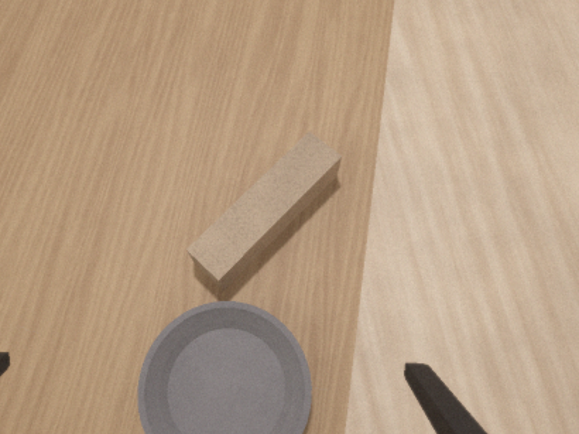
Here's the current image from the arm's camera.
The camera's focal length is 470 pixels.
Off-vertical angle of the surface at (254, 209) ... 90 deg
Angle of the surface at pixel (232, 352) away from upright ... 90 deg
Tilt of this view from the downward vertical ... 22 deg
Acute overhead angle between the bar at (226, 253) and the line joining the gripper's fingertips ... 47 deg
